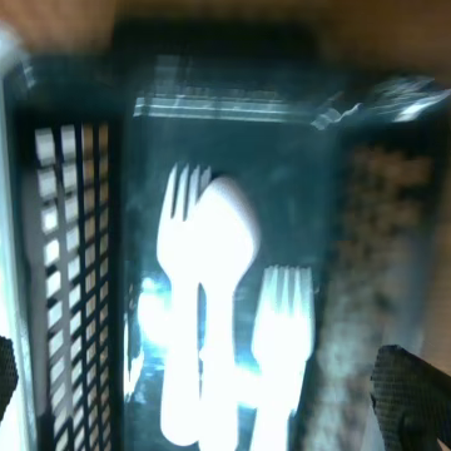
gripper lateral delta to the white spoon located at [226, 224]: 1.7 centimeters to the right
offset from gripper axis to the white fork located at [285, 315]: 4.8 centimeters to the right / 5.8 centimeters down
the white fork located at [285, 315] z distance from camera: 20.8 centimeters
